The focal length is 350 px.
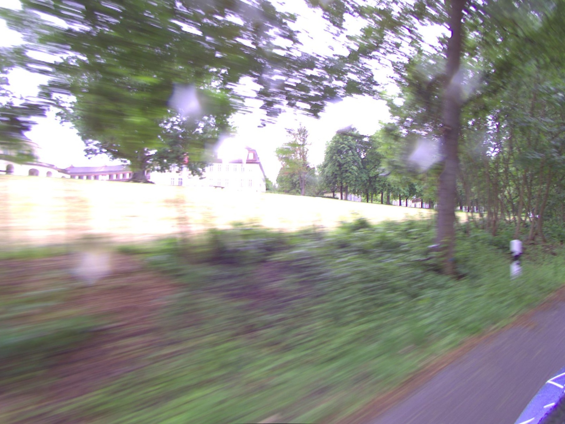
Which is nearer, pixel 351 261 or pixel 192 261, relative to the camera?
pixel 192 261

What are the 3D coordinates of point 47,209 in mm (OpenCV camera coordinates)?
(-9188, -104, 13557)

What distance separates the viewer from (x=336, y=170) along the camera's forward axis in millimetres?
73073

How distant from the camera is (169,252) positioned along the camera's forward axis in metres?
6.44

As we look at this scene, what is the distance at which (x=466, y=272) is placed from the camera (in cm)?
788

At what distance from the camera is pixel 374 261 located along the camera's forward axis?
706 centimetres

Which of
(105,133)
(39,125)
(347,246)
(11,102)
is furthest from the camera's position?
(347,246)

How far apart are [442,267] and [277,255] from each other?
383cm

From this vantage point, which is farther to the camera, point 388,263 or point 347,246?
point 347,246

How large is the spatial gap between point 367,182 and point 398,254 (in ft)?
224

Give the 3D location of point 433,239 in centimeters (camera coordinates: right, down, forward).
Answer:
(366, 64, 854)

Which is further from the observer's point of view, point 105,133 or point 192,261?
point 105,133

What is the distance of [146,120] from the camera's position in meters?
7.38

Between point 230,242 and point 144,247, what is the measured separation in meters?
1.73

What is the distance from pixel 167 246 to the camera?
5.50 m

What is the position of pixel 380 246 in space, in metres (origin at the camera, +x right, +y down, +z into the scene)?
(2.44, 0.84, 8.77)

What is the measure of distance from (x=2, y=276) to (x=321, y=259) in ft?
17.0

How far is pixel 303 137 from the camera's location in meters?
8.79

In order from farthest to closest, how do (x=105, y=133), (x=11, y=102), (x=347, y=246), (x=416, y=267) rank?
1. (x=347, y=246)
2. (x=416, y=267)
3. (x=105, y=133)
4. (x=11, y=102)

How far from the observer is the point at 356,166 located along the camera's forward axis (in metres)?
71.8

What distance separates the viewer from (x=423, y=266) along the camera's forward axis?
758 cm

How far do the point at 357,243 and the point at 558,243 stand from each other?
1287cm

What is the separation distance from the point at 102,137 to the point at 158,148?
4.89 feet
